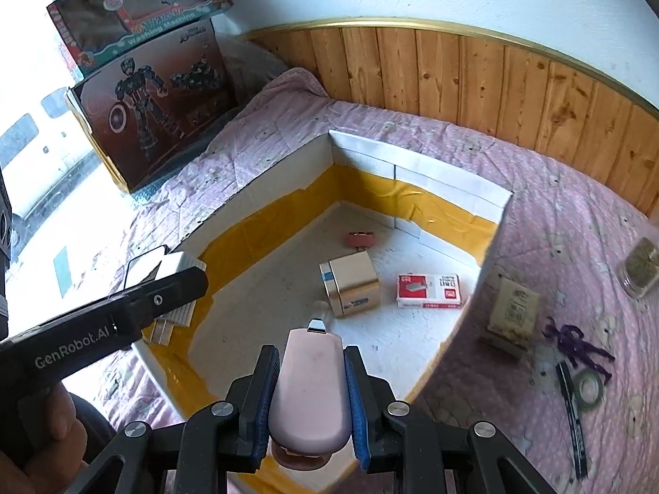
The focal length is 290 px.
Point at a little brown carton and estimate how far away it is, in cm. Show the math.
Position in the image: (350, 282)
Edges: (343, 256), (360, 312)
Size in pixels = √((360 - 343)² + (312 - 256)²) = 59 px
Physical size ≈ 5.9 cm
Depth = focal length × physical size / size in pixels = 290 × 5.9 / 59 = 29.0 cm
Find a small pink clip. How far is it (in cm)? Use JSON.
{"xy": [361, 238], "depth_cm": 34.6}
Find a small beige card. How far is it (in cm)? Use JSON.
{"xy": [512, 313], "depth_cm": 23.8}
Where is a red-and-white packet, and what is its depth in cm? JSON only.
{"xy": [427, 292], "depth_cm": 28.3}
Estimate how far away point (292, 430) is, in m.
0.08
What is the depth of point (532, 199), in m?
0.35
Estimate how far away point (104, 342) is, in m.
0.08
